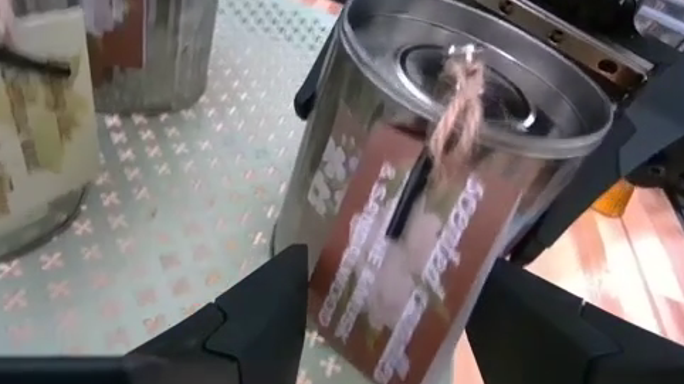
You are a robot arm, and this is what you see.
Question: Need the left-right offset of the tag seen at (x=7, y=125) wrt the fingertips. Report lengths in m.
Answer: 0.082 m left

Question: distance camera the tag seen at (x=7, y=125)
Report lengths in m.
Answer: About 0.098 m

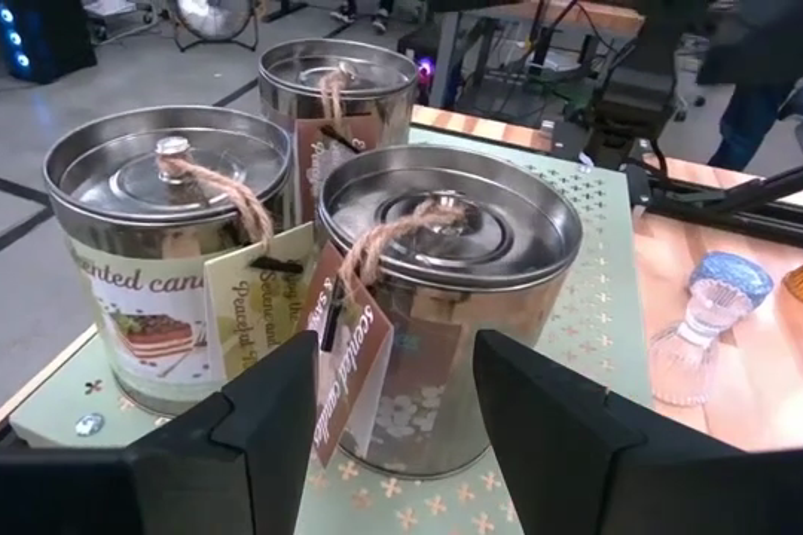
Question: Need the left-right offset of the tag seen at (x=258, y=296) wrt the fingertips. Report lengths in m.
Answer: 0.038 m left

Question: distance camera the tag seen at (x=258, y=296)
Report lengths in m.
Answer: About 0.136 m

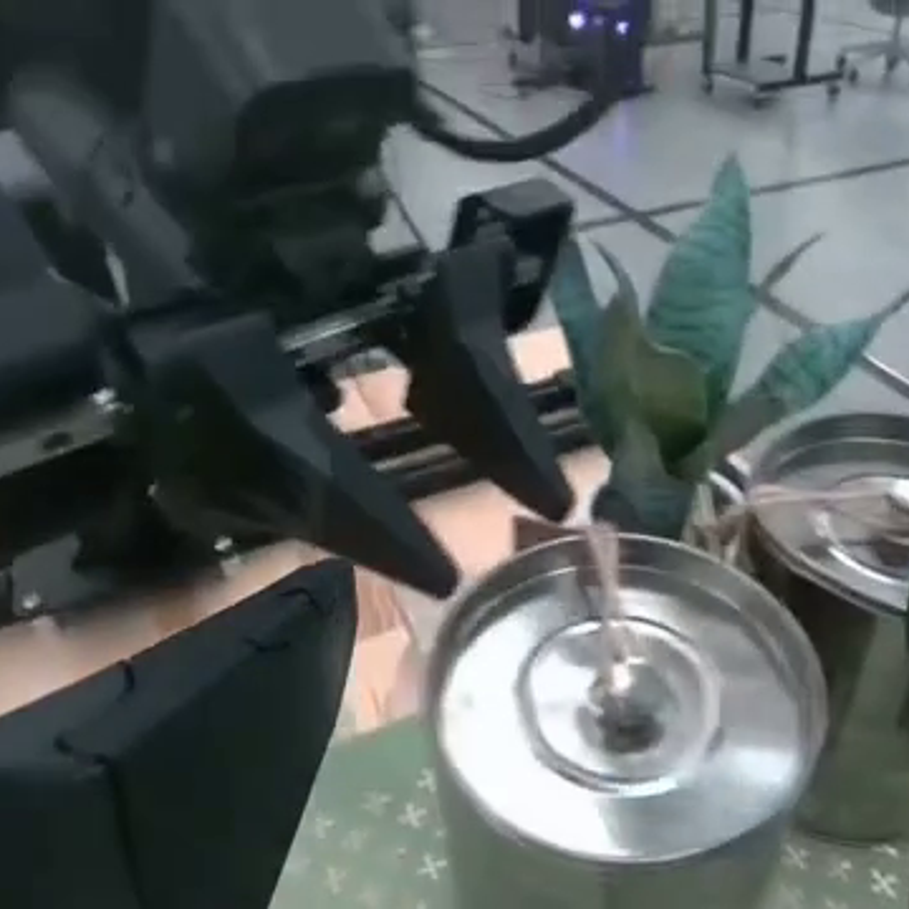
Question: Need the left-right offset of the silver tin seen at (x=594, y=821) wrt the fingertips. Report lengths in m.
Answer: 0.005 m left

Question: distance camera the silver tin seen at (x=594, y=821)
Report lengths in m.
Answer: About 0.140 m

